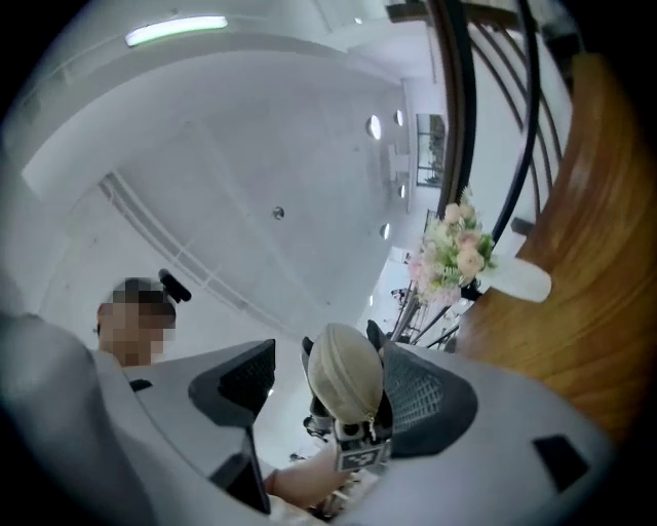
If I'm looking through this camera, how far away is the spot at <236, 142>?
177.0cm.
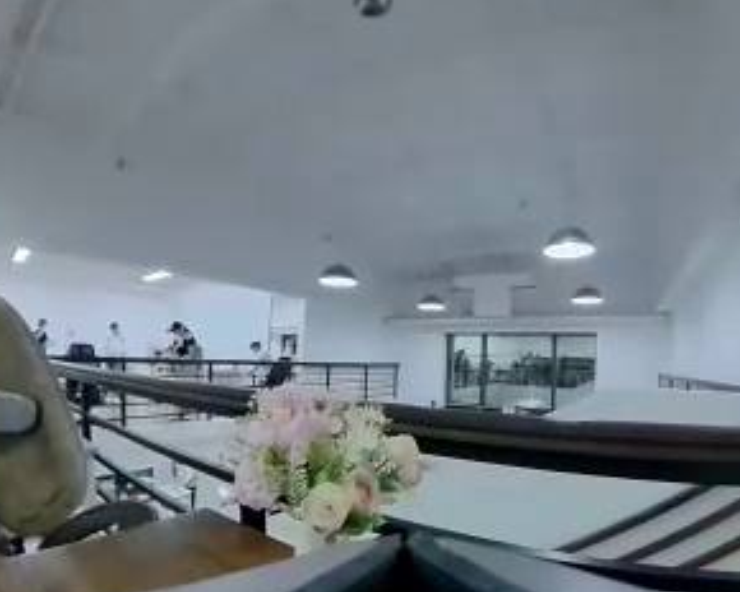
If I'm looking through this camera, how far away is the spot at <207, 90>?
317.4cm.
